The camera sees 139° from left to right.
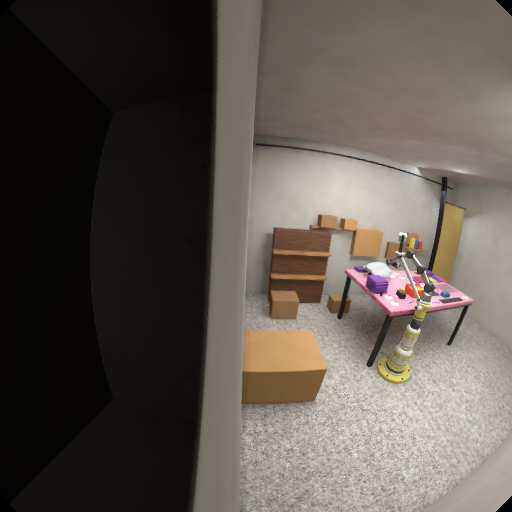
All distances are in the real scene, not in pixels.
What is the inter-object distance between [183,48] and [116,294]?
25.2 centimetres

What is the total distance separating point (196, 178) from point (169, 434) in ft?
1.147

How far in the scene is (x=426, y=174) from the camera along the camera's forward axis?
9.560 ft

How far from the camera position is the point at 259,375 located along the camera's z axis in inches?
53.75

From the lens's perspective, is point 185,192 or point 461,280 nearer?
point 185,192

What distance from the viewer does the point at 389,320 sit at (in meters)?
1.669

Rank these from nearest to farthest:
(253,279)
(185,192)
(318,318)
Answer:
1. (185,192)
2. (318,318)
3. (253,279)

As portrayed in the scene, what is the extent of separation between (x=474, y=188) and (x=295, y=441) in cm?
503.0

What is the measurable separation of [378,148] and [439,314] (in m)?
3.086

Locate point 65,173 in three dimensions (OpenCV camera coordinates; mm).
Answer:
(-84, -37, 62)

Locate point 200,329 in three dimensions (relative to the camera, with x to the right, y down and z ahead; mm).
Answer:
(-106, 140, 377)

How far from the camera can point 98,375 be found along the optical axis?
0.084 metres

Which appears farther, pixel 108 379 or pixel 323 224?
pixel 323 224

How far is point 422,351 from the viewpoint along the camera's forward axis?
1.948 meters

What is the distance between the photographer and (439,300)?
68.44 inches

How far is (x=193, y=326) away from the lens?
1.059ft

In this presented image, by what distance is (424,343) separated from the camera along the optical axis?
2088 millimetres

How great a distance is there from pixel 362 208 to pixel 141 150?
3574mm

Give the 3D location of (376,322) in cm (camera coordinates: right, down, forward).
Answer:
(179.4, 99.0, 269.2)

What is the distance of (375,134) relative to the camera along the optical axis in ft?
6.443

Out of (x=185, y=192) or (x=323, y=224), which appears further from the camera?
(x=323, y=224)

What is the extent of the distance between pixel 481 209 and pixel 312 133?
3635mm

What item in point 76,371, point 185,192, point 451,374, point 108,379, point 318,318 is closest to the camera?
point 76,371
